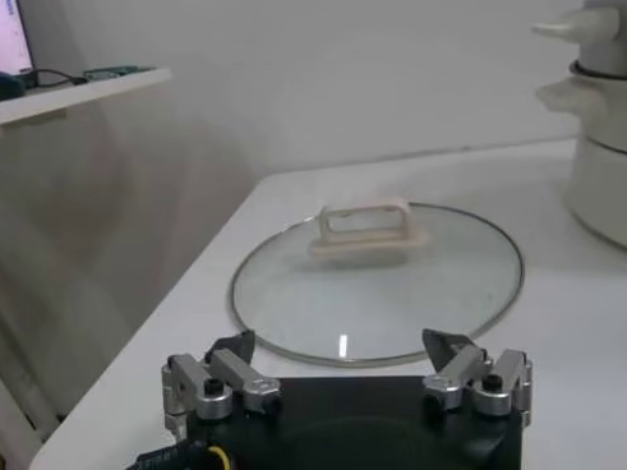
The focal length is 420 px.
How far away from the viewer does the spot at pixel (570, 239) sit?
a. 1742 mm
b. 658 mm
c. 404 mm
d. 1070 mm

c. 404 mm

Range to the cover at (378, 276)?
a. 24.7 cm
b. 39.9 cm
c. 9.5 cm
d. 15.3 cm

b. 39.9 cm

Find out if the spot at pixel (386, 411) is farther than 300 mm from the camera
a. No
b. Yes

a. No

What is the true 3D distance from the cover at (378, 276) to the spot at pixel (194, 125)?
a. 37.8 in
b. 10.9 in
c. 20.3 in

c. 20.3 in

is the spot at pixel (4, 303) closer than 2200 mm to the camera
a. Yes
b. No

a. Yes

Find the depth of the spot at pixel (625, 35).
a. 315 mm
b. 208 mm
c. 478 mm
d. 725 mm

a. 315 mm

